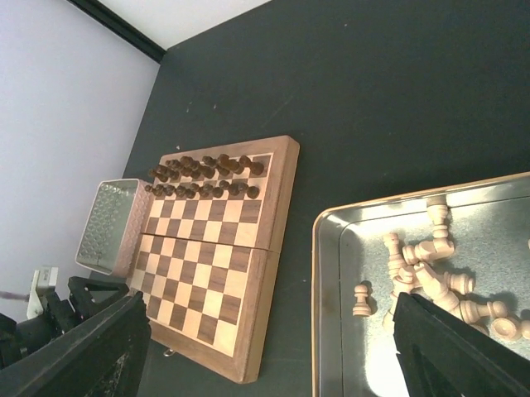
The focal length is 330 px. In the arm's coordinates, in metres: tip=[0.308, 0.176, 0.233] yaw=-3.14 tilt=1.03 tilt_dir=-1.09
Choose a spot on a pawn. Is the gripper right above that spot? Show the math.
Pawn: at (361, 309)
Going straight down, the gripper lands at: (440, 330)
Error right in the image: about -0.058 m
Error up in the image: about 0.018 m
Image right, in the arm's axes = (cos(yaw), sin(yaw)) = (cos(-3.14), sin(-3.14)) = (-1.000, -0.002)
Image up, in the arm's axes = (-sin(yaw), cos(yaw)) = (0.002, -1.000)
Move = error right * image right + error up * image up = -0.058 * (-1.000, -0.002) + 0.018 * (0.002, -1.000) = (0.058, -0.018) m
Goal = tip + move = (0.308, 0.176) + (0.058, -0.018) = (0.366, 0.158) m
Distance to move = sqrt(0.058^2 + (-0.018)^2) = 0.061 m
Lined up (within 0.02 m)? 0.061 >= 0.02, so no
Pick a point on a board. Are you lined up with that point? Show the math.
Board: at (207, 256)
Going straight down, the gripper lands at: (440, 330)
Error right in the image: about -0.256 m
Error up in the image: about 0.094 m
Image right, in the arm's axes = (cos(yaw), sin(yaw)) = (cos(-3.14), sin(-3.14)) = (-1.000, -0.002)
Image up, in the arm's axes = (-sin(yaw), cos(yaw)) = (0.002, -1.000)
Move = error right * image right + error up * image up = -0.256 * (-1.000, -0.002) + 0.094 * (0.002, -1.000) = (0.256, -0.093) m
Goal = tip + move = (0.308, 0.176) + (0.256, -0.093) = (0.564, 0.083) m
Distance to move = sqrt(0.256^2 + (-0.093)^2) = 0.272 m
Lined up (within 0.02 m)? 0.272 >= 0.02, so no
